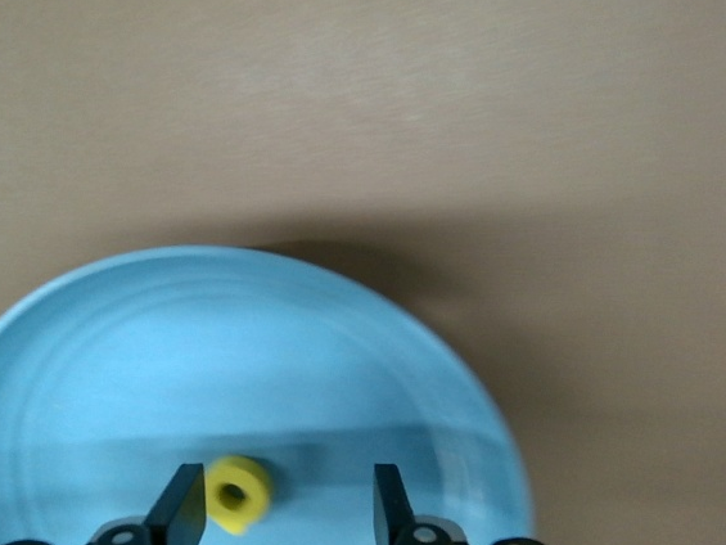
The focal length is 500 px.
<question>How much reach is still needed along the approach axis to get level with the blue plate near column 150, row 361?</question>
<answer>It's 0.010 meters.</answer>
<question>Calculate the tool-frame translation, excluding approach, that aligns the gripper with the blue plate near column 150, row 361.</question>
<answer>Go 0.047 meters left and 0.040 meters up.</answer>
